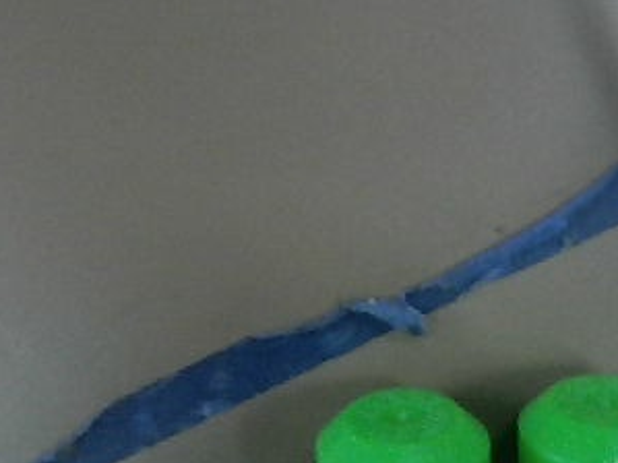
* **camera range to pixel (67, 395):** 167 mm
* **camera range to pixel (17, 166):** 155 mm
* **camera range to pixel (519, 323):** 163 mm
* **camera range to pixel (309, 94):** 152 mm
* **camera range to pixel (523, 151):** 154 mm
* **camera range to pixel (234, 135):** 154 mm
